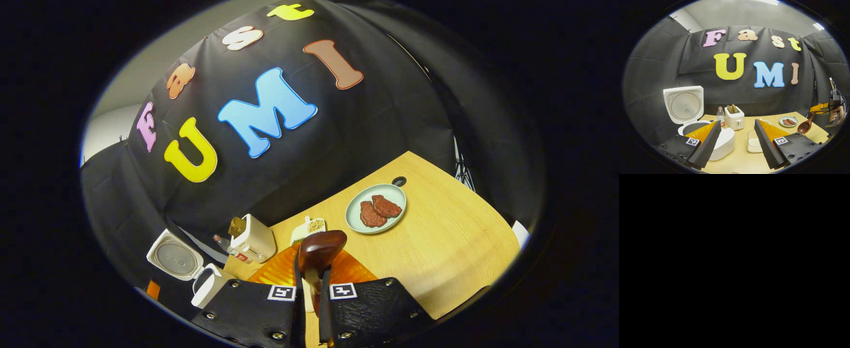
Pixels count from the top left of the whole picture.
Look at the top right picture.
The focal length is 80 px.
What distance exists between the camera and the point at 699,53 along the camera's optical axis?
2.628 ft

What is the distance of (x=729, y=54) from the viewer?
2.591 feet

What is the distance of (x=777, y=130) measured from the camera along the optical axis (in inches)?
3.35

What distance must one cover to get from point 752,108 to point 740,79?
0.397 meters

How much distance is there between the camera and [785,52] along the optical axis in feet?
2.403

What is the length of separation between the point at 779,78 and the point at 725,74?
2.016 ft

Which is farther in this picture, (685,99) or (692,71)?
(692,71)

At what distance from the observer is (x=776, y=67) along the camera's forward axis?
30.06 inches

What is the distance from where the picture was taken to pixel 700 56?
0.803m

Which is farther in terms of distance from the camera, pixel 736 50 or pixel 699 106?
pixel 736 50

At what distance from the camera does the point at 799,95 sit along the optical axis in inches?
30.17

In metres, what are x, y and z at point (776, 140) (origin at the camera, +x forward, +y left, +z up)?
(0.058, -0.047, -0.069)

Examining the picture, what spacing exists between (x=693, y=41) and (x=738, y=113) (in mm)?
1193

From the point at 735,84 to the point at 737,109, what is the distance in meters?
0.294

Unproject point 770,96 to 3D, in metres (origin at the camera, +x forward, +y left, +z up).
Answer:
(0.801, -0.410, -0.129)

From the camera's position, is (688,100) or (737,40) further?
(737,40)

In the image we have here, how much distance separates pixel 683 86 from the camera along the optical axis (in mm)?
830
